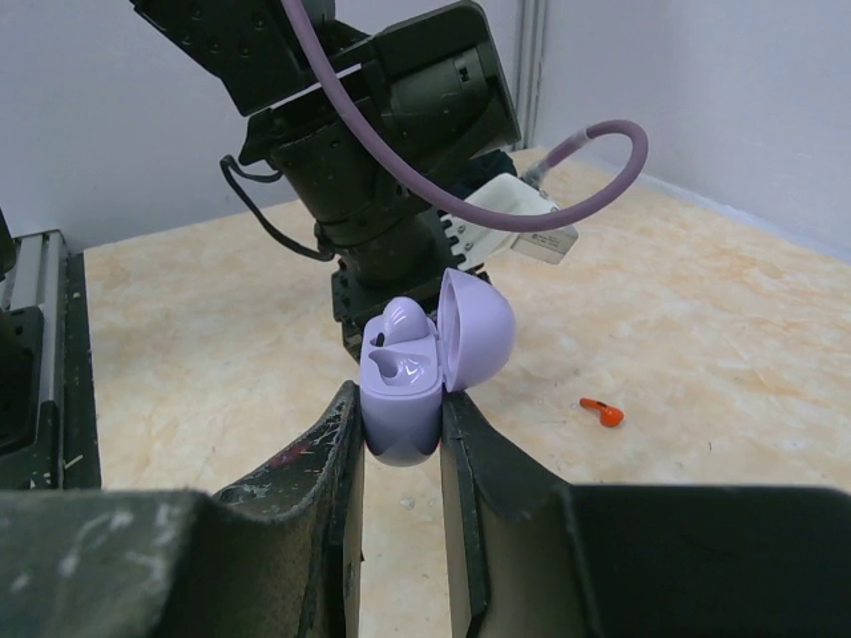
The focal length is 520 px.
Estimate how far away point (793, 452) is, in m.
0.340
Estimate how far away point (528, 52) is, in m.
0.854
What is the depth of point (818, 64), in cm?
52.8
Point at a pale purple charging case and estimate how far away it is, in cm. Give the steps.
Location: (456, 352)
Endpoints: (365, 431), (485, 284)
Span in the image = sqrt((485 - 365)**2 + (431 - 284)**2) = 190 px
Actual span ~ 4.6 cm
Distance from the camera = focal length * actual span / span in the image = 520 * 4.6 / 190 = 12.6 cm
